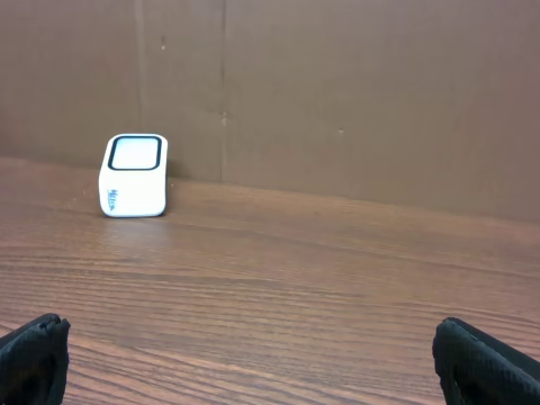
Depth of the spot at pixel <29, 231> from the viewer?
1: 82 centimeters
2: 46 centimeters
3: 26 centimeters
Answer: 2
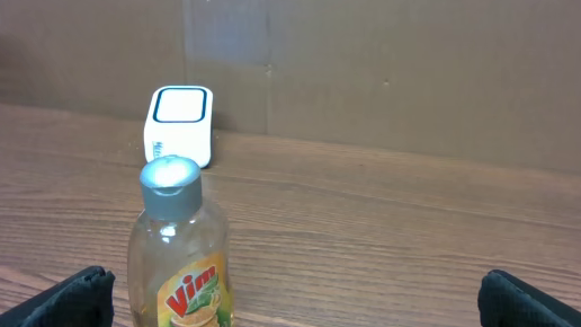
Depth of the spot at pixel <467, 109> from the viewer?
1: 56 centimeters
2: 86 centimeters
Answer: 1
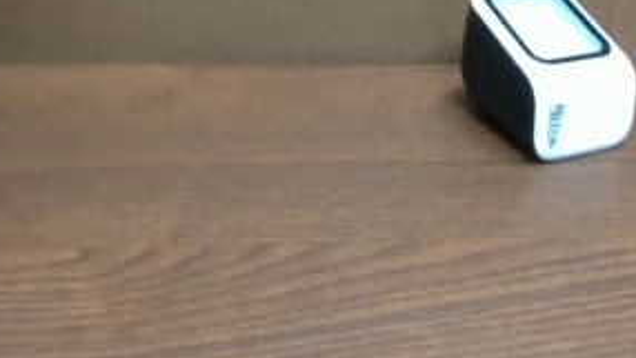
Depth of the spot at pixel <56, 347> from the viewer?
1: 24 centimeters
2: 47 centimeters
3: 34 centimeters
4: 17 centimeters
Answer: 3
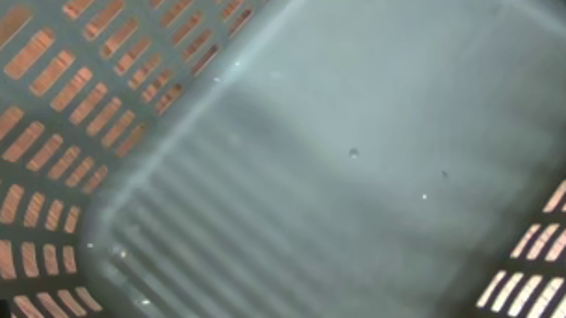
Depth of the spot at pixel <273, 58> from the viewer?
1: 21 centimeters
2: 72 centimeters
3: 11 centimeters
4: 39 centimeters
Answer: 4
